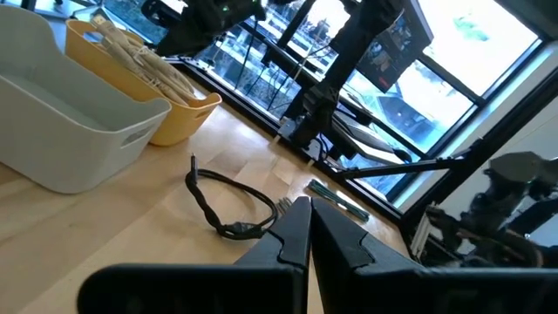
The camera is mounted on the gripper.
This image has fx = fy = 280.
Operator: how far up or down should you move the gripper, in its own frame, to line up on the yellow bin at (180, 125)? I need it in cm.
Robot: Down 3.4cm
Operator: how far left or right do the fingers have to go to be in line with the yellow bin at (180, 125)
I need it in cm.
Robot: Left 15.2cm
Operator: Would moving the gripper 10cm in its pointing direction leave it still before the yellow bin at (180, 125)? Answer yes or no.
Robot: Yes
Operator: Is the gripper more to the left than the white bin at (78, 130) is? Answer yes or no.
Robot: No
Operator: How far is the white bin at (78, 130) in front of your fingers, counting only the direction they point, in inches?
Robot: 4.7in
